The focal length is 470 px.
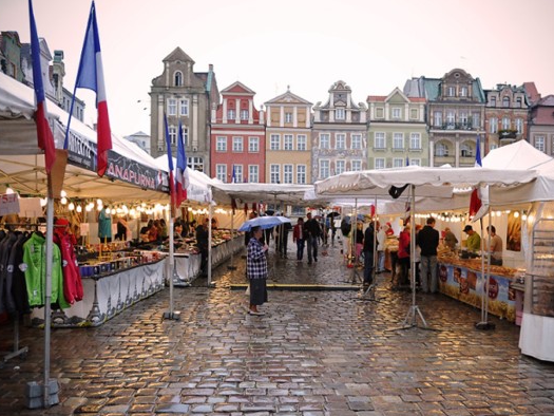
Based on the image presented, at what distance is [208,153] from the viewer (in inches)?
1879

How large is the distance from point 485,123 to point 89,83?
51220 millimetres

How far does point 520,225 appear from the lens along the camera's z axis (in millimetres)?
15287

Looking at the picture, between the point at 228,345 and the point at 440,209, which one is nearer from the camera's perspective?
the point at 228,345

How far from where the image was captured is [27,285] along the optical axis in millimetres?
5877

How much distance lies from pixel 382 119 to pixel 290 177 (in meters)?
11.3

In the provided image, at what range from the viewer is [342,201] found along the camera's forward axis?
19.7 m

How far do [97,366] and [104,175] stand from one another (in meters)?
2.64

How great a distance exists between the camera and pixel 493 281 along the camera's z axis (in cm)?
997

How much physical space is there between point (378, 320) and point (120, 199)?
33.4ft

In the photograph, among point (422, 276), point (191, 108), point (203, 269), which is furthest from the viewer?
point (191, 108)

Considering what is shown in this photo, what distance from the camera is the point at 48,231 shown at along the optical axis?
4.83 m

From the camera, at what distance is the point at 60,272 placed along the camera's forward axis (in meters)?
6.11

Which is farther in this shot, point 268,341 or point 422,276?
point 422,276

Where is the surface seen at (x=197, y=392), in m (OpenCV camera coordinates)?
(-0.88, 2.06, 5.34)

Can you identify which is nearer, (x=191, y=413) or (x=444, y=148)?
(x=191, y=413)

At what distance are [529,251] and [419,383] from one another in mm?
3107

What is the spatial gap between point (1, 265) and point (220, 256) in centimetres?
1257

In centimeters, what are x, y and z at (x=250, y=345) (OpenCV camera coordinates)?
(-40, 210, 725)

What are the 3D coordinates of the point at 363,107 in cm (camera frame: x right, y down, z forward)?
(906, -1054, 4918)

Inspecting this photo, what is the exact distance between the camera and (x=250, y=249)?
9.52 m

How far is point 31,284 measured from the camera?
5923 mm

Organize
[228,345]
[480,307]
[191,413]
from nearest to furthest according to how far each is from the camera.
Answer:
[191,413], [228,345], [480,307]
